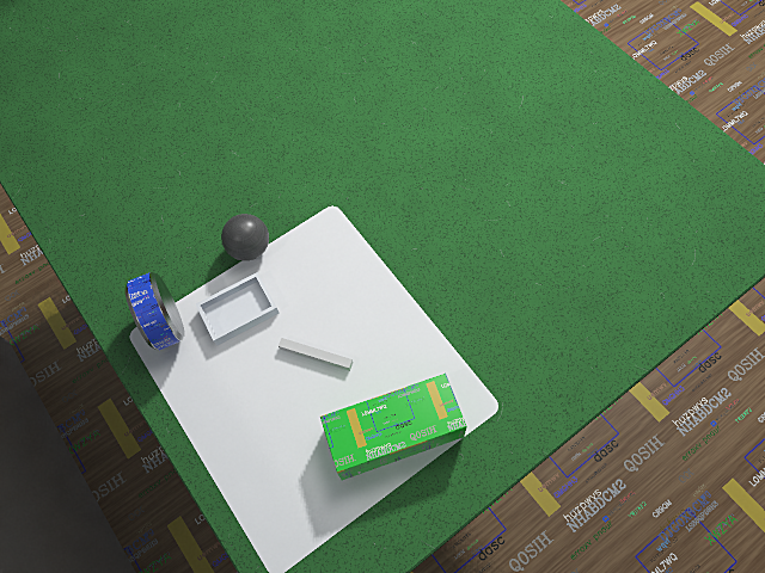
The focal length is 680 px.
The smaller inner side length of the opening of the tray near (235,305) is 45 mm.
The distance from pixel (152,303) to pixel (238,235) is 127 mm.
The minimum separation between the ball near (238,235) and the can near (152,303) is 79 mm.
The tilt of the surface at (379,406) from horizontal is 0 degrees.
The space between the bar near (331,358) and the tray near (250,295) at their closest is 34 mm.
